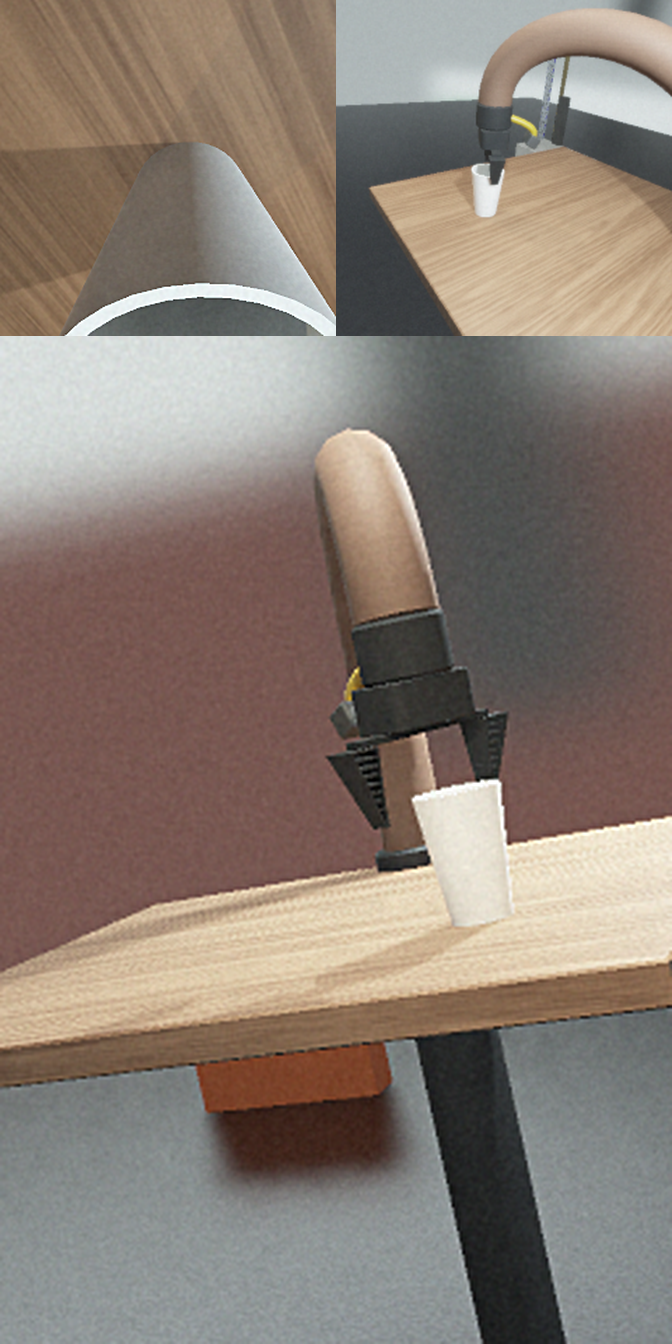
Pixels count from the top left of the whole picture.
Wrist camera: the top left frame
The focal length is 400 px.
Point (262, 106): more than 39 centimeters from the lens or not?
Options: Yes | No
No
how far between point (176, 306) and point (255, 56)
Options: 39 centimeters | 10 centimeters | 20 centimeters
10 centimeters
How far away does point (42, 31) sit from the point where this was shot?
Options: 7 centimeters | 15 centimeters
15 centimeters
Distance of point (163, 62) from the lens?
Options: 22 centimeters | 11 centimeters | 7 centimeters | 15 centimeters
15 centimeters
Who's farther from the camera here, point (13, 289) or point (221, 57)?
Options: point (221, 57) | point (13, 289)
point (13, 289)
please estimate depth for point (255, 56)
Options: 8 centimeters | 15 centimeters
15 centimeters
